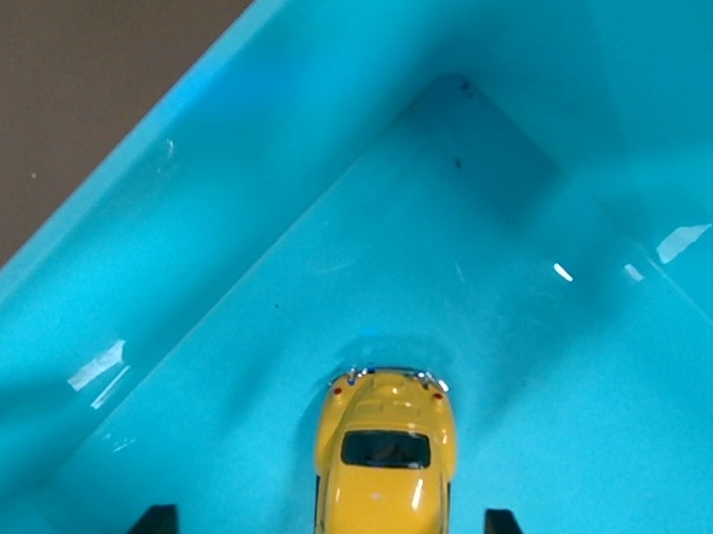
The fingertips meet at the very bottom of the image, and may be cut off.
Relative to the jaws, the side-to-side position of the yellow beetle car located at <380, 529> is 1.3cm right.
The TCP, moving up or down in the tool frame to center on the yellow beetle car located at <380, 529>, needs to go 0.3cm down.
